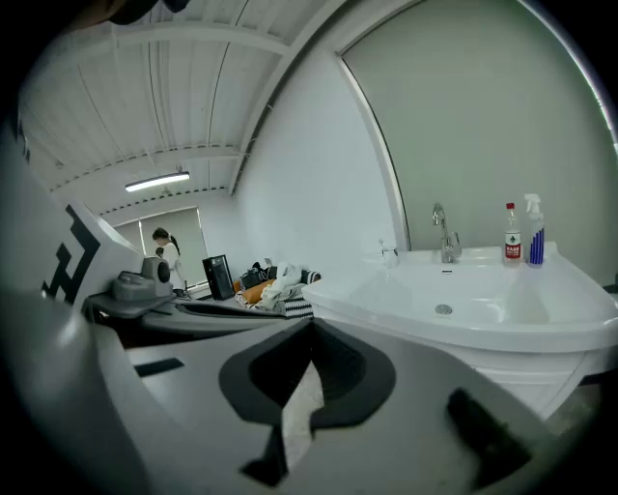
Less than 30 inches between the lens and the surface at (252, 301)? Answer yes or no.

no

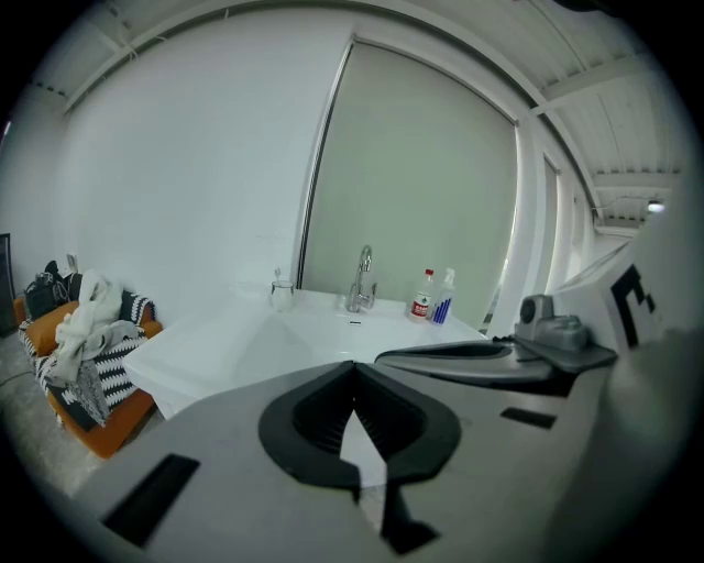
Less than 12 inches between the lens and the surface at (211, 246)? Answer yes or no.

no

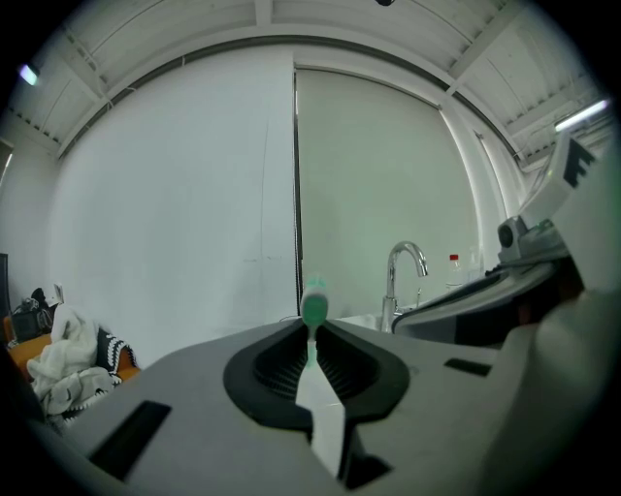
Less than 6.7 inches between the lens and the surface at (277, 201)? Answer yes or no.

no

